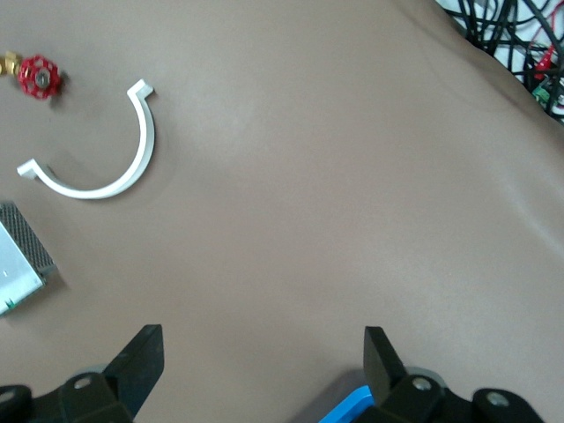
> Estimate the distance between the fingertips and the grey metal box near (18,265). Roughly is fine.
approximately 405 mm
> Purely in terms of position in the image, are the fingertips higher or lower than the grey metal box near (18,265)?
lower
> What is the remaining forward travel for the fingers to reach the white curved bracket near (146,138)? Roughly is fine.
approximately 270 mm
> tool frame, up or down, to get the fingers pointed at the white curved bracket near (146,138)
up
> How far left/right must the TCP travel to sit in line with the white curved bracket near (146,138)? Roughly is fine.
left by 162 mm
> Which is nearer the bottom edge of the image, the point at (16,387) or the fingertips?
the point at (16,387)
